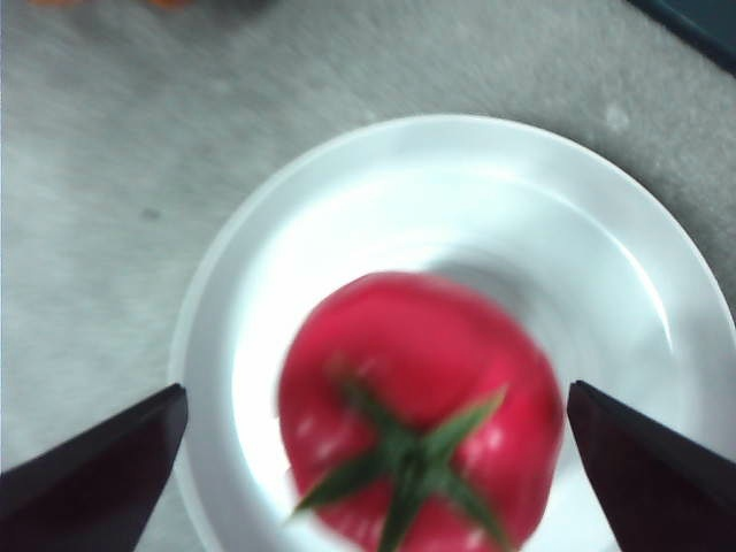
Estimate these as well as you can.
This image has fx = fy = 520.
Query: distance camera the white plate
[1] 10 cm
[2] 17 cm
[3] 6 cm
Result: 2
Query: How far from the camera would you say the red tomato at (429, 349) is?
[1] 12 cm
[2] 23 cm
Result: 1
